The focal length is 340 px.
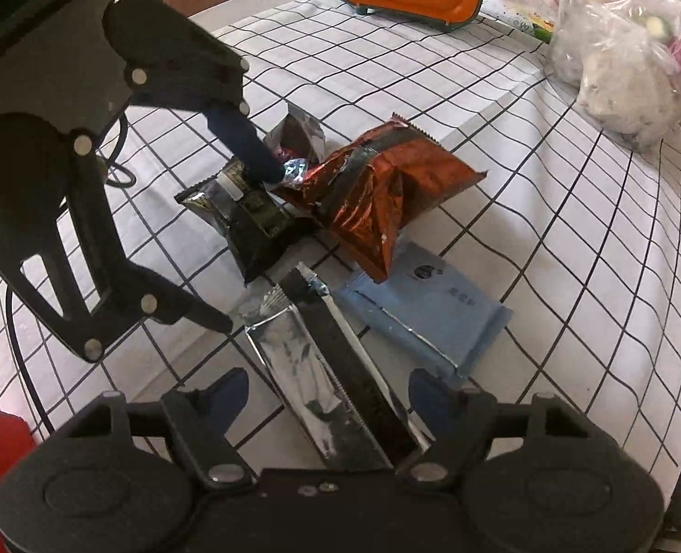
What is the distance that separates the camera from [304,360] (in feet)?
0.51

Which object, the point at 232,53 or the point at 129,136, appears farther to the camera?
the point at 129,136

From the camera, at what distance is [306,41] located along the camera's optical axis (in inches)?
12.57

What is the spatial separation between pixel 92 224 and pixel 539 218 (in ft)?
0.86

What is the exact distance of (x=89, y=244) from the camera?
0.298ft

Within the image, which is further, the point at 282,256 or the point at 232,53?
the point at 282,256

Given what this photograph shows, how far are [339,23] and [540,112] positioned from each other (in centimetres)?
26.1

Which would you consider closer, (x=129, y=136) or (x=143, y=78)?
(x=143, y=78)

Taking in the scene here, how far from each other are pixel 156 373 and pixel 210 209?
9.9 cm

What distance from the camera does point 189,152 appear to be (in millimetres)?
238

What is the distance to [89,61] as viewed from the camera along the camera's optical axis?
8.4 centimetres

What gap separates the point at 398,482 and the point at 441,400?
4.8 centimetres

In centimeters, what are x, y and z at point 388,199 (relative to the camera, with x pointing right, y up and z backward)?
(2.4, 3.9, -16.9)

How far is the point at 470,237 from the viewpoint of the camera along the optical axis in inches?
8.21

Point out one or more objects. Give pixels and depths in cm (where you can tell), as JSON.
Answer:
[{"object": "long silver packet", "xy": [309, 371], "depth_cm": 15.3}, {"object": "black cable", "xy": [17, 353]}, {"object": "light blue packet", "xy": [428, 312], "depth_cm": 16.8}, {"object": "small dark red wrapper", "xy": [298, 137], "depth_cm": 19.4}, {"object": "crumpled red foil bag", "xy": [383, 188], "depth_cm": 16.7}]

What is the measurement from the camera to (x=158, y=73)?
110 millimetres

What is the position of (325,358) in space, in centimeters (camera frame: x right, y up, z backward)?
(-0.7, -3.8, -15.6)

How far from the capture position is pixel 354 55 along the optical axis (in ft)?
1.00
